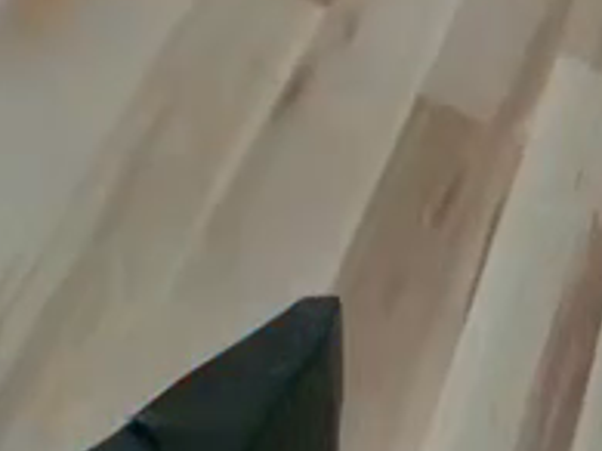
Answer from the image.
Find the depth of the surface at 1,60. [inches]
13.4 inches
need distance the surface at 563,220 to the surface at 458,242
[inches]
1.7 inches
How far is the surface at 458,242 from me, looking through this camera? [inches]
13.3 inches
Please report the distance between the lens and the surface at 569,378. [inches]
12.5 inches
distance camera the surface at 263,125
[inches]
13.6 inches
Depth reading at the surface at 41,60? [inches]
13.5 inches
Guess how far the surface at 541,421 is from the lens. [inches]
12.2 inches
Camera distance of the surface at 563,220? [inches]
13.7 inches
